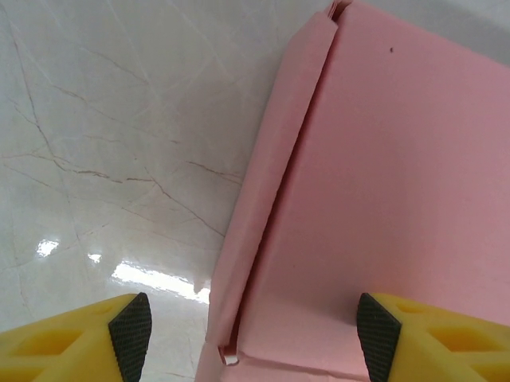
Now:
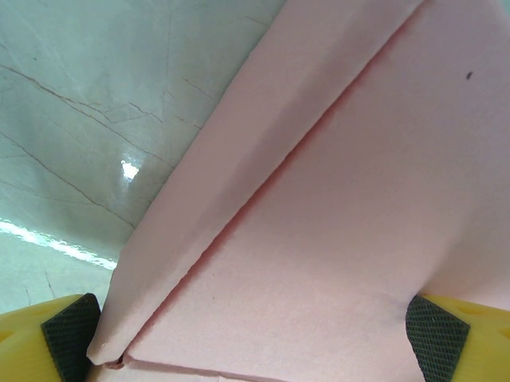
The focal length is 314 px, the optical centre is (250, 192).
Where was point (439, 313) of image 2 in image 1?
on the gripper
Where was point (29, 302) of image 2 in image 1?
[189, 353]
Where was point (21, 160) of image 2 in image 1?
[192, 222]
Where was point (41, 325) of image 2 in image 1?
on the gripper
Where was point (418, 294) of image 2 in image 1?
on the gripper
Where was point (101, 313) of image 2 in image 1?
on the gripper
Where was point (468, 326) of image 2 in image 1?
on the gripper
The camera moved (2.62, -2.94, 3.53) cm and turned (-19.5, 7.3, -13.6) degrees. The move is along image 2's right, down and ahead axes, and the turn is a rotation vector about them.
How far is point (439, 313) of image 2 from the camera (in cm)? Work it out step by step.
In image 1: it moves with the camera, so can't triangulate
Depth by eye ~ 7.7 cm
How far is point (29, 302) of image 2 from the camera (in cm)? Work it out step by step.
In image 1: (189, 353)
Lens distortion: small
Corrected for the turn = (189, 353) rotated by (19.5, -7.3, 13.6) degrees = (132, 217)
Shift in x = 132 - 29 = 103 px
Pixels from centre = 132 - 250 = -118 px
Depth = (focal length * move right - pixels from centre * move ahead) / shift = (314 * 2.62 - (-118) * 3.53) / 103 = (822.68 - (-416.54)) / 103 = 1239.22 / 103 = 12.0 cm
